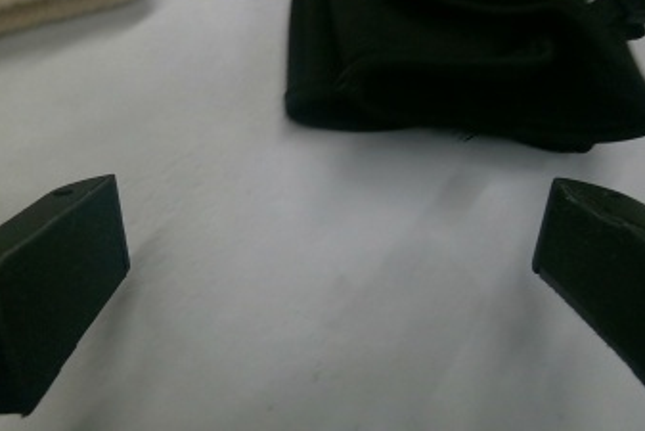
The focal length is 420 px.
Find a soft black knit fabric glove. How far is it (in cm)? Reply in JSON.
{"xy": [475, 52], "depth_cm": 10.0}
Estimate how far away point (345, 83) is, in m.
0.098
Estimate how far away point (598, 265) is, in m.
0.068
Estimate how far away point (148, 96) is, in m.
0.125
